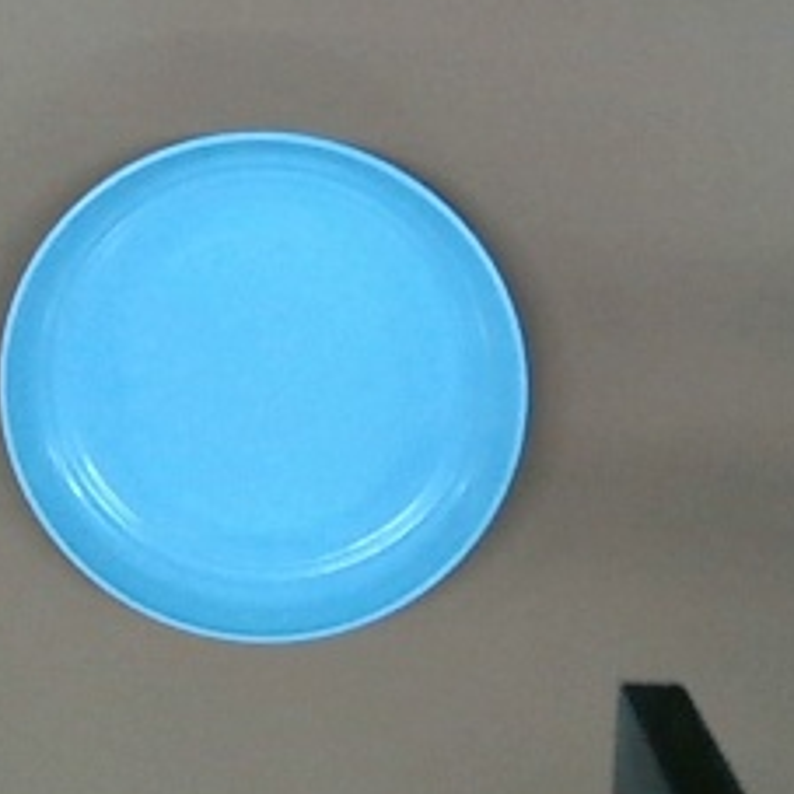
The blue plate — depth in millimetres? Answer: 523 mm.
Before I do anything, I need to know how wide the blue plate is. [millimetres] Answer: 199 mm.
